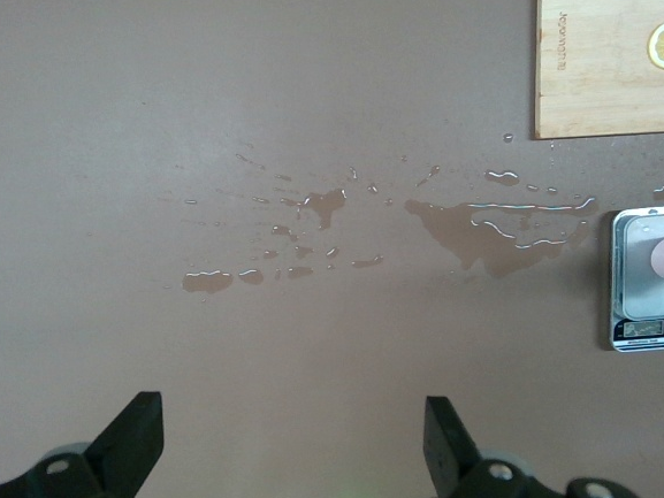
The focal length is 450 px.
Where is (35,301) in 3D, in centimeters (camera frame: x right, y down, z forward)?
(-43.8, 7.8, 64.2)

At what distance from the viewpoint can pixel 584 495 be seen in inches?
3.76

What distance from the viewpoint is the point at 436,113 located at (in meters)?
0.600

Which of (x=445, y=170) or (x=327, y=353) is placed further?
(x=327, y=353)

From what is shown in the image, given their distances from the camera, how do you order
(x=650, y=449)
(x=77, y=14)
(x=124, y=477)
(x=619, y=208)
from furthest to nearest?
(x=650, y=449) → (x=619, y=208) → (x=77, y=14) → (x=124, y=477)

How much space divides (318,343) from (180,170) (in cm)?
31.4

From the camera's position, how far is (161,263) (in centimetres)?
63.4

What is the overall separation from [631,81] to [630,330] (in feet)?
1.110

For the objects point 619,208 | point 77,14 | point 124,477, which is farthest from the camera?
point 619,208

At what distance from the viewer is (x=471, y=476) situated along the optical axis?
105 millimetres

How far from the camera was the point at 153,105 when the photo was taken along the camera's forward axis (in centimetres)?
59.5

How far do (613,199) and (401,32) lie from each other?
14.58 inches

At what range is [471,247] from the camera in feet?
2.073

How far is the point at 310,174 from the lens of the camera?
613 millimetres

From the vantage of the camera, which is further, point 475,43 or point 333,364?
point 333,364

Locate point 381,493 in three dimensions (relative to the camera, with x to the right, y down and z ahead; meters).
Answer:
(0.078, 0.387, 0.698)

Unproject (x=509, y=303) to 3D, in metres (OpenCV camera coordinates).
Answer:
(0.255, 0.078, 0.646)

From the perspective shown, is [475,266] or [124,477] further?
[475,266]

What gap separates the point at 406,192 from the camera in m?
0.618

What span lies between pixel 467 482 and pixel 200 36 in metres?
0.617

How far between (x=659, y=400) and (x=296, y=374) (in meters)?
0.547

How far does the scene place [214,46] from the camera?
22.95 inches

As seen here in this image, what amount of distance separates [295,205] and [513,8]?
382 mm
